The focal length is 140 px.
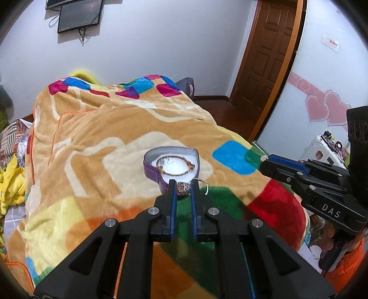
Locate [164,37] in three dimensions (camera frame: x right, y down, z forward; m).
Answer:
(-0.198, -1.137, 1.107)

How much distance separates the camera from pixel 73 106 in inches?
15.27

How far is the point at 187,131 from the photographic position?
1.161 feet

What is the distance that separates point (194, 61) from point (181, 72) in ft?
0.733

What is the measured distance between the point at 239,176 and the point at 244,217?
0.087 metres

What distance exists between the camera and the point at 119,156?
0.260 metres

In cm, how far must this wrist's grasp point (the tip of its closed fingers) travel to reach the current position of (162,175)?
9.3

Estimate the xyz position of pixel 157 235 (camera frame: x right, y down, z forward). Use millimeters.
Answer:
(-14, 48, 65)

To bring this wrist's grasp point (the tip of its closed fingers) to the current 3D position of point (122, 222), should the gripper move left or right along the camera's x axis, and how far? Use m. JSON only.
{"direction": "left", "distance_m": 0.038}

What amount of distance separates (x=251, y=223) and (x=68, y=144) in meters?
0.407

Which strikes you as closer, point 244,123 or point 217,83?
point 244,123

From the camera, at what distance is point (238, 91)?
1.951m

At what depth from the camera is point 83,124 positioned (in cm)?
32.4

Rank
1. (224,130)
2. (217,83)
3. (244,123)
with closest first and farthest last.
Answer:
1. (224,130)
2. (244,123)
3. (217,83)

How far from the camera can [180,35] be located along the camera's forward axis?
1.163 m

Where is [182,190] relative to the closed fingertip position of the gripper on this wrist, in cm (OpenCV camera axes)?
(-0.2, 0.9, 1.1)

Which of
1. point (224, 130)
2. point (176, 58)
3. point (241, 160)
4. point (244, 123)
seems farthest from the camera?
point (244, 123)

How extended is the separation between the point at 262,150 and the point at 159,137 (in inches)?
47.73

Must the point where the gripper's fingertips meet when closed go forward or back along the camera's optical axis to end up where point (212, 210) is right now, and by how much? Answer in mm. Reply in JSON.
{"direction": "back", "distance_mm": 51}

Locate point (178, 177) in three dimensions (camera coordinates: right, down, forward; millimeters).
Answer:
(-10, 46, 217)

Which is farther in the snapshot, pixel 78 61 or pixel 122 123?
pixel 78 61

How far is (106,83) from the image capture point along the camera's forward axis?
115.2 centimetres

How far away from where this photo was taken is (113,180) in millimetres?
218

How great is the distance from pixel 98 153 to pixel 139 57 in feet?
4.329

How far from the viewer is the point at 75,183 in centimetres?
18.4

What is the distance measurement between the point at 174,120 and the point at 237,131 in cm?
139.9

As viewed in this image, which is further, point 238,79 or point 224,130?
point 238,79
